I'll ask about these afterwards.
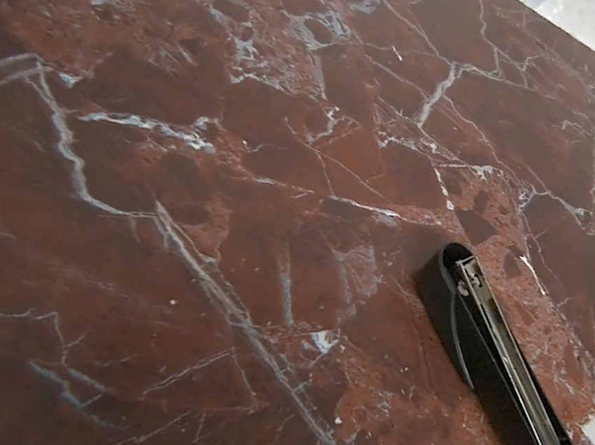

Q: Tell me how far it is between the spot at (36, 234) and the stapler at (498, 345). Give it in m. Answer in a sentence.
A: As the crow flies, the spot at (36, 234) to the stapler at (498, 345) is 0.200 metres.
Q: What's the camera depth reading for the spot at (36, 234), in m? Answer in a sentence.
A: Seen from the camera, the spot at (36, 234) lies at a depth of 0.198 metres.
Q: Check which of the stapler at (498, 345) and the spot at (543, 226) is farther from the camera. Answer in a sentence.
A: Measured from the camera, the farther of the stapler at (498, 345) and the spot at (543, 226) is the spot at (543, 226).
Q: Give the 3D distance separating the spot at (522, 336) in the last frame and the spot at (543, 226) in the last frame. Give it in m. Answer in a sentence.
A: The Euclidean distance from the spot at (522, 336) in the last frame to the spot at (543, 226) in the last frame measures 0.087 metres.
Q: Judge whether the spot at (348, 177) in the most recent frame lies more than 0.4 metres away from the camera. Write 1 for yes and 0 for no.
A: 0
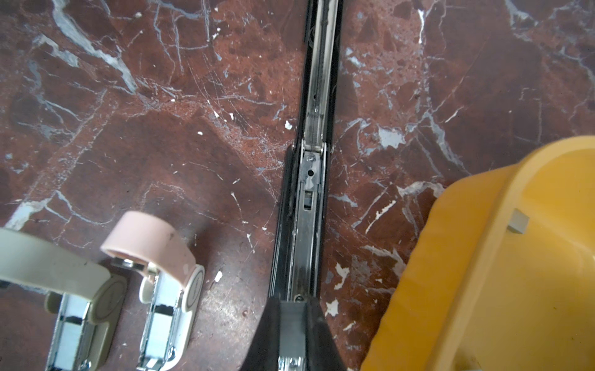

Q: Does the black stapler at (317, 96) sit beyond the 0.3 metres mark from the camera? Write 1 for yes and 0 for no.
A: 0
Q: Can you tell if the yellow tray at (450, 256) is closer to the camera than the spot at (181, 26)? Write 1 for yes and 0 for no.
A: 1
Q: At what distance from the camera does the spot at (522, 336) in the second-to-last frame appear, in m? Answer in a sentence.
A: Seen from the camera, the spot at (522, 336) in the second-to-last frame lies at a depth of 0.255 metres.
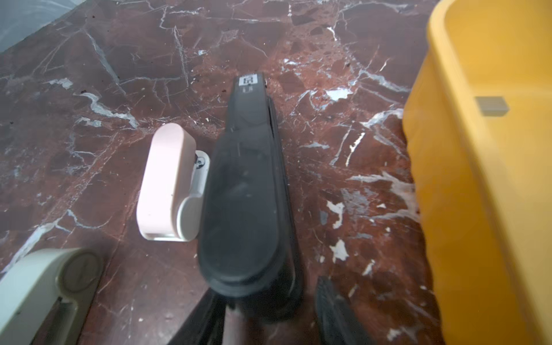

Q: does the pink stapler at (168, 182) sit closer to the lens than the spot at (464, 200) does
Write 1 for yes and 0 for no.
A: 0
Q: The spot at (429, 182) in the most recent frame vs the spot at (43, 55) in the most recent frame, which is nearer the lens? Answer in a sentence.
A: Of the spot at (429, 182) in the most recent frame and the spot at (43, 55) in the most recent frame, nearest the camera position is the spot at (429, 182) in the most recent frame.
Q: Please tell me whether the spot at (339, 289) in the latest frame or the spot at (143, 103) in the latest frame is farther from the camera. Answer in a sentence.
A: Of the pair the spot at (339, 289) in the latest frame and the spot at (143, 103) in the latest frame, the one farther out is the spot at (143, 103) in the latest frame.
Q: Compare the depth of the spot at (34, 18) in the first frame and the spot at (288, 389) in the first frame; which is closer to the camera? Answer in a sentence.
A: Measured from the camera, the closer of the spot at (34, 18) in the first frame and the spot at (288, 389) in the first frame is the spot at (288, 389) in the first frame.
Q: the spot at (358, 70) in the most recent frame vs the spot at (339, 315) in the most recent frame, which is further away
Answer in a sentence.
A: Looking at the spot at (358, 70) in the most recent frame and the spot at (339, 315) in the most recent frame, the one further back is the spot at (358, 70) in the most recent frame.
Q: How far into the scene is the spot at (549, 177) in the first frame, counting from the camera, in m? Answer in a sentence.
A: The spot at (549, 177) in the first frame appears at a camera distance of 0.329 metres.
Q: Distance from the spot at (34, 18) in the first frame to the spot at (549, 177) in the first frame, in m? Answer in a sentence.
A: The distance of the spot at (549, 177) in the first frame from the spot at (34, 18) in the first frame is about 0.326 metres.
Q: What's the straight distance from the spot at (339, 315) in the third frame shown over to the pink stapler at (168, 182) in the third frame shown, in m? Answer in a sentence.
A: The distance of the spot at (339, 315) in the third frame shown from the pink stapler at (168, 182) in the third frame shown is about 0.101 metres.
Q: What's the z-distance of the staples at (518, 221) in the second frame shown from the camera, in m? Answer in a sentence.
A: The staples at (518, 221) in the second frame shown has a depth from the camera of 0.150 metres.
